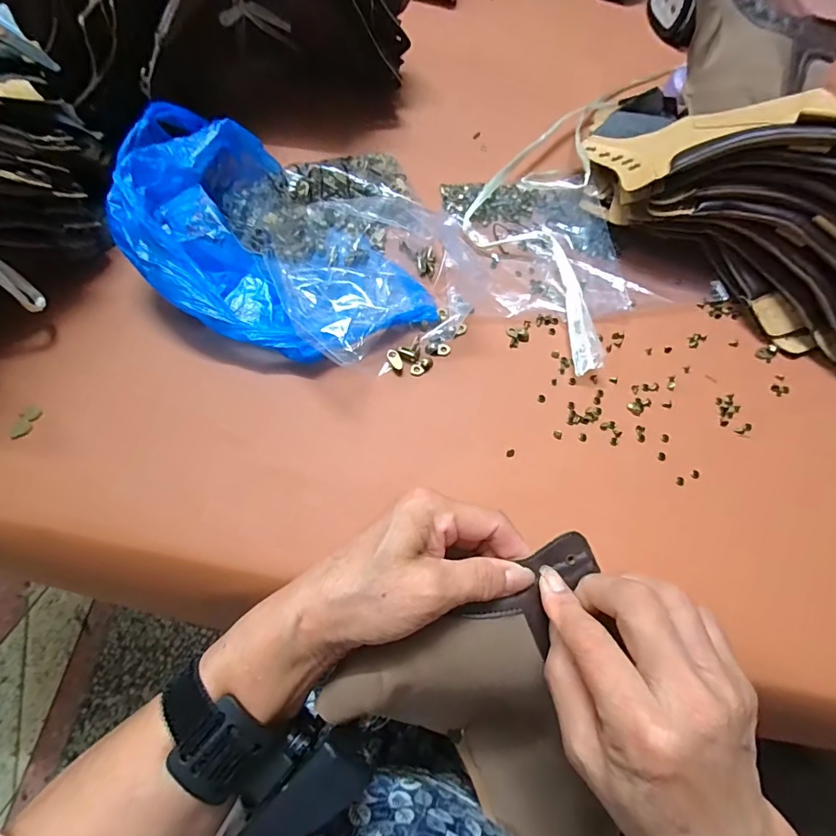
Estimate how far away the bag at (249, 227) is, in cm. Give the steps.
Edge pixels: (146, 107), (431, 323)
Physical span ≈ 26.7 cm
Span in pixels = √((431 - 146)² + (323 - 107)²) = 358 px
Focal length ≈ 440 px
Depth = focal length · physical span / span in pixels = 440 · 26.7 / 358 = 32.8 cm
